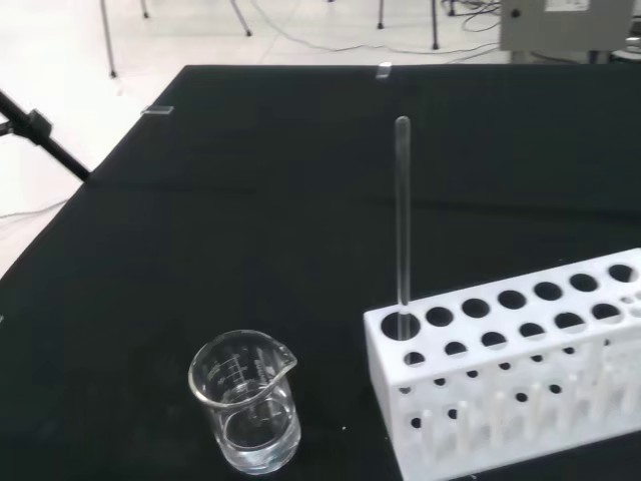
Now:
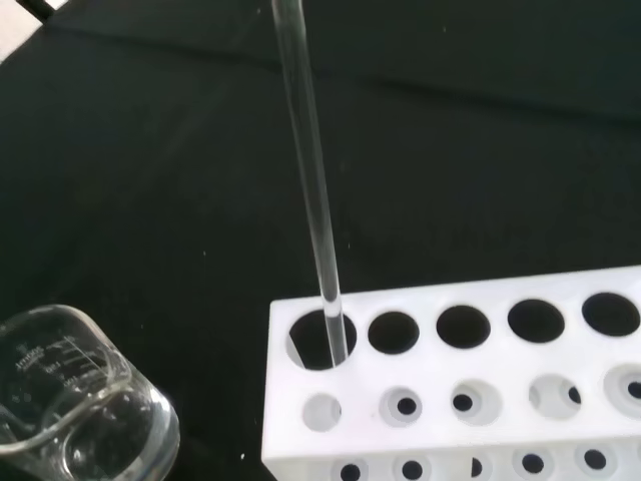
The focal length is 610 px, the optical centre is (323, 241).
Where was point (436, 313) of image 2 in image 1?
[459, 304]
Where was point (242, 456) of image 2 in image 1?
[344, 427]
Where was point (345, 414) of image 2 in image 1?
[427, 357]
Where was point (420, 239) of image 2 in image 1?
[419, 289]
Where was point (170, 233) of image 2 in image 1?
[246, 308]
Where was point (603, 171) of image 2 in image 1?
[519, 237]
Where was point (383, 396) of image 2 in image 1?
[444, 346]
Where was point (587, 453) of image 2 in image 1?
[550, 385]
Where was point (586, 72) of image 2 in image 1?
[494, 182]
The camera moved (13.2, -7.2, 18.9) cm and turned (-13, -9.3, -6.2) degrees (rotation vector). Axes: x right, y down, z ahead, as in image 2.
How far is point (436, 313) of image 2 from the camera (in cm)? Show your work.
In image 1: (459, 304)
Lens distortion: small
Corrected for the turn = (459, 304) rotated by (13, 9.3, 6.2) degrees = (567, 185)
Shift in x = 567 - 436 = 131 px
Pixels from centre = 567 - 323 = 244 px
Depth = (focal length * move right - pixels from centre * move ahead) / shift = (610 * 13.2 - 244 * 18.9) / 131 = (8052 - 4611.6) / 131 = 3440.4 / 131 = 26.3 cm
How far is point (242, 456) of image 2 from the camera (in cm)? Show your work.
In image 1: (344, 427)
Lens distortion: small
Corrected for the turn = (344, 427) rotated by (13, 9.3, 6.2) degrees = (429, 291)
Shift in x = 429 - 242 = 187 px
Pixels from centre = 429 - 323 = 106 px
Depth = (focal length * move right - pixels from centre * move ahead) / shift = (610 * 13.2 - 106 * 18.9) / 187 = (8052 - 2003.4) / 187 = 6048.6 / 187 = 32.3 cm
